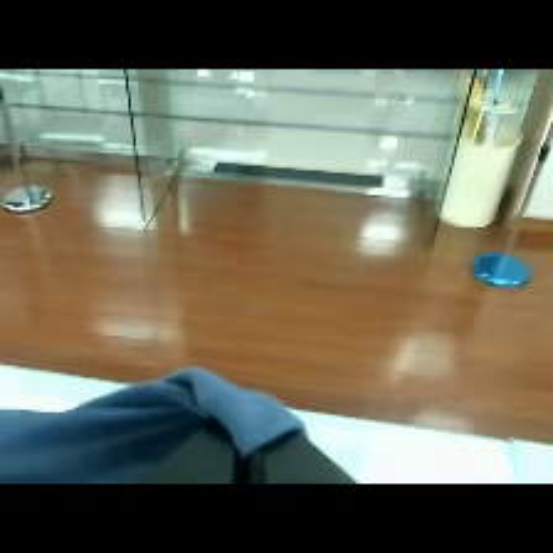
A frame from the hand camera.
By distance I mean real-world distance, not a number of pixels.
From point (307,453) to point (174,467) it is four centimetres.
In this image, the depth of point (176,465) is roughly fourteen centimetres.
In this image, the depth of point (307,453) is roughly fifteen centimetres.
